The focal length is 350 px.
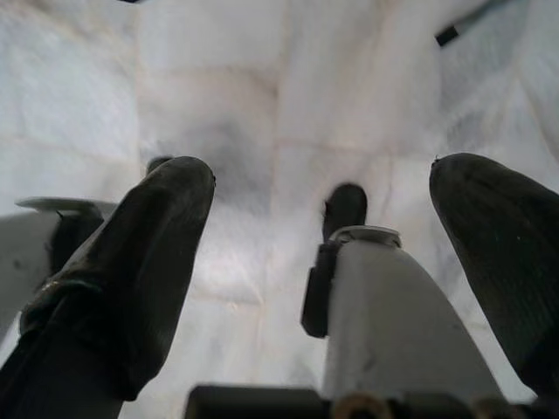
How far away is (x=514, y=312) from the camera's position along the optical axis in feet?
0.236

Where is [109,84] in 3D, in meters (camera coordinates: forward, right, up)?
(0.596, -0.284, 0.201)

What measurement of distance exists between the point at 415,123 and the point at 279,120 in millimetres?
218

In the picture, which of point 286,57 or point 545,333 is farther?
point 286,57

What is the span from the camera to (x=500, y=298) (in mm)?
76

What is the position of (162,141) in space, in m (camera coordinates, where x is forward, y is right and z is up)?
(0.611, -0.199, 0.107)

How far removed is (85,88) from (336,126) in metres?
0.430

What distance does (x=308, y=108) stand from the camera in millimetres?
577

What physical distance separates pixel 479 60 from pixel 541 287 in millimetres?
590

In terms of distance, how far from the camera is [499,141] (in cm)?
56.7

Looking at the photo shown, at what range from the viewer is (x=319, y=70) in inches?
22.14

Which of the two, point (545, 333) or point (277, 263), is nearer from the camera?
point (545, 333)

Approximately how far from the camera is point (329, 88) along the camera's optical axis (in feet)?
1.861

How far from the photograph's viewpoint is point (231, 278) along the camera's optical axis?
664 millimetres

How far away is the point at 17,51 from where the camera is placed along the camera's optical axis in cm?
59.7

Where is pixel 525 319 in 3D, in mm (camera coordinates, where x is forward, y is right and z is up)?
(69, 49, -23)

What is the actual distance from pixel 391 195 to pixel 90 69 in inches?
21.59

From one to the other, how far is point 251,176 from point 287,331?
30.6 cm

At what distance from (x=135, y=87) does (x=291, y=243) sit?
37.4 cm

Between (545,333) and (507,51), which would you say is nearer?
(545,333)

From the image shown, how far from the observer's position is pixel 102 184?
0.640m
